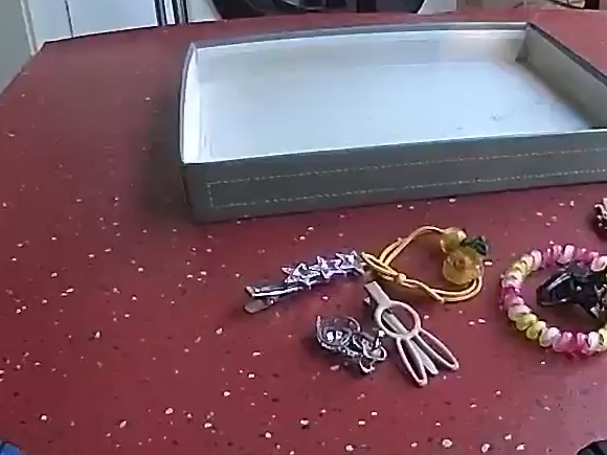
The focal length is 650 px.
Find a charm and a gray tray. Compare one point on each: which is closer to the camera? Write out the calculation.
Charm: at (343, 265), depth ≈ 30.2 cm
Gray tray: at (443, 109), depth ≈ 43.8 cm
Depths: 30.2 < 43.8
Closer to the camera: charm
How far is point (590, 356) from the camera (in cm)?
25.2
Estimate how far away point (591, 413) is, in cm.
22.8
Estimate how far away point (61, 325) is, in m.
0.289
